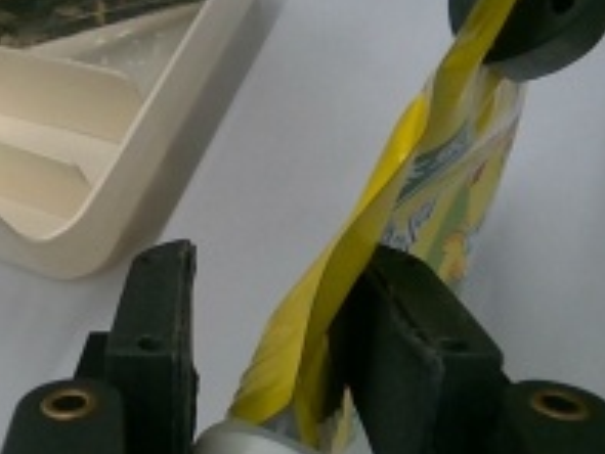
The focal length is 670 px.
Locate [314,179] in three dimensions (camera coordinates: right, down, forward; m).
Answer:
(0.004, -0.022, 0.325)

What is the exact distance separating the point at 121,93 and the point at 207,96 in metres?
0.068

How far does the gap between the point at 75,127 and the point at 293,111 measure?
4.48 inches

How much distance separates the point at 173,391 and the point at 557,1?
110 millimetres

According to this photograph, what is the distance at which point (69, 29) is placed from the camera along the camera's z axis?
341 millimetres

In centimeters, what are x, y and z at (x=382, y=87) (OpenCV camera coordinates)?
(3.8, -7.0, 35.0)

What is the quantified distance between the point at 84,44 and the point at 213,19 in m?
0.077

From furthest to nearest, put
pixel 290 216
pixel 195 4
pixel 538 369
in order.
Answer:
pixel 195 4, pixel 290 216, pixel 538 369

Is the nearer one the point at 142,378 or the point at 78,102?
the point at 142,378

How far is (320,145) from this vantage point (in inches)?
13.17

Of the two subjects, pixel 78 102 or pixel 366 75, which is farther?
pixel 366 75

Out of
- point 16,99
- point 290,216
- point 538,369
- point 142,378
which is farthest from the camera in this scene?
point 16,99

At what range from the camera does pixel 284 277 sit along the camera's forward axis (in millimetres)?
299

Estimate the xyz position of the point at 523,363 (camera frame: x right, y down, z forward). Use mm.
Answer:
(84, 53, 271)

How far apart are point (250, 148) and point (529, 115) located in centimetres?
13.2

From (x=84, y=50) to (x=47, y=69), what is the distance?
0.065 metres

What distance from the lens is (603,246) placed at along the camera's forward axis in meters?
0.295

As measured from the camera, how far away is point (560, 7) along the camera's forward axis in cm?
13.9

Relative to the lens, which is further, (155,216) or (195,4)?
(195,4)

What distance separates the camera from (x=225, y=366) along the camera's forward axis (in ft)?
0.914

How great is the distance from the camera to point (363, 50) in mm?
365

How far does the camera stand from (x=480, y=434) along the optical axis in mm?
72

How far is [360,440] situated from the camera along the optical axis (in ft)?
0.850
